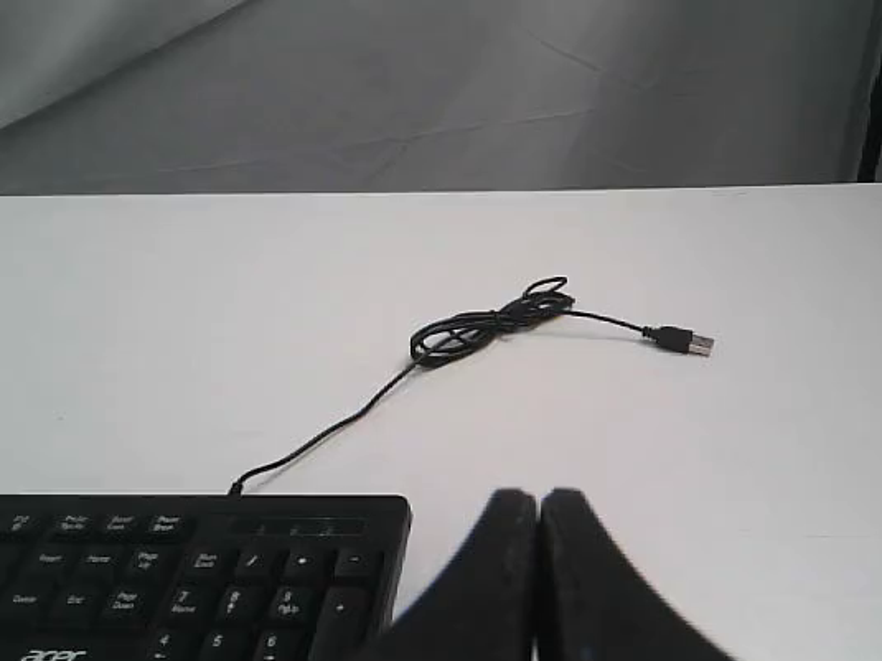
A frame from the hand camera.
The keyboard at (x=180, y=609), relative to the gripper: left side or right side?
left
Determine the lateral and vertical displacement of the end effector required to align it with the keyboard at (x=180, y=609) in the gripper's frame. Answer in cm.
left 13 centimeters / down 11 centimeters
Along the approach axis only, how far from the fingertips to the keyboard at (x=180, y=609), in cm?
15 centimeters
